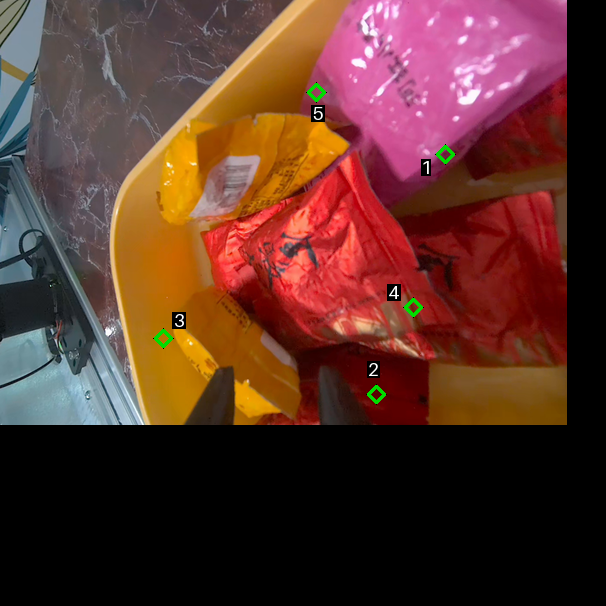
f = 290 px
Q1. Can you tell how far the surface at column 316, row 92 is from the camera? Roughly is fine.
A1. roughly 4 inches

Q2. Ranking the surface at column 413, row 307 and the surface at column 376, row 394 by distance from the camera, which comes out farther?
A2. the surface at column 376, row 394

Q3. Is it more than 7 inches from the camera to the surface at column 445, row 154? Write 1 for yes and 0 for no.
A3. 0

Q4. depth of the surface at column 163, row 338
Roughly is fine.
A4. roughly 7 inches

